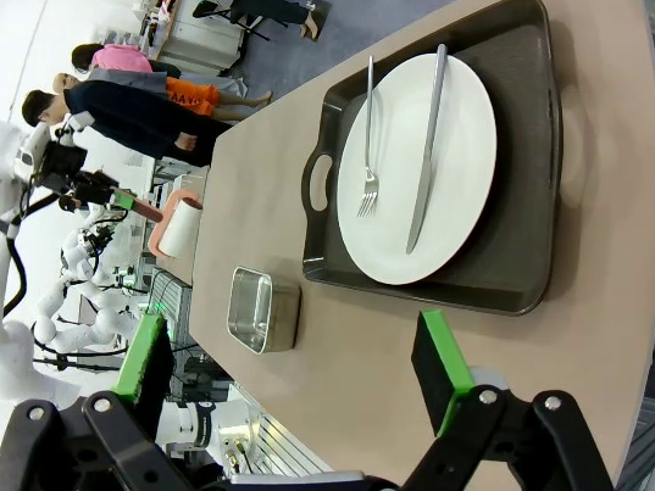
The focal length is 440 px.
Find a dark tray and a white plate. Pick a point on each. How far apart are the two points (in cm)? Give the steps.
Dark tray: at (520, 150), depth ≈ 36.1 cm
White plate: at (459, 150), depth ≈ 41.4 cm
Gap in the image plane ≈ 4.1 cm
Depth gap = 41.4 - 36.1 = 5.3 cm
Total distance = √(gap in the image plane² + depth gap²) = √(4.1² + 5.3²) = 6.7 cm
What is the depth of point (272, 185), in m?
0.86
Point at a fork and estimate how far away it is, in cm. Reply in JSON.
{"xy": [368, 190], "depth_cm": 54.2}
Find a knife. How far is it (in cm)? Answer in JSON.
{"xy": [428, 150], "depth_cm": 44.6}
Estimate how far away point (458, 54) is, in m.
0.45
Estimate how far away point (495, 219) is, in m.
0.38
